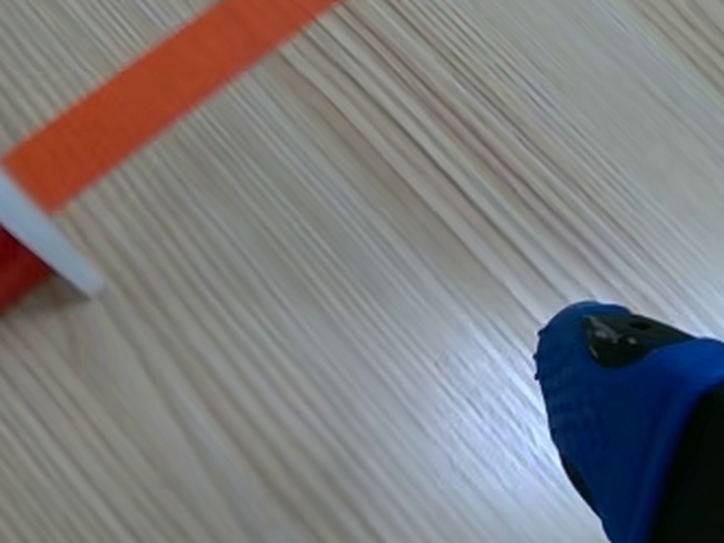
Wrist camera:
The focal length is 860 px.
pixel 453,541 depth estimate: 19.2 cm
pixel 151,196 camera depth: 20.8 cm
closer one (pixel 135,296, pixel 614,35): pixel 135,296
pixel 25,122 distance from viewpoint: 21.0 cm
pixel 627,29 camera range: 23.5 cm
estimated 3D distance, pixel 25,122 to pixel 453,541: 14.5 cm
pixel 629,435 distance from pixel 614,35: 16.1 cm
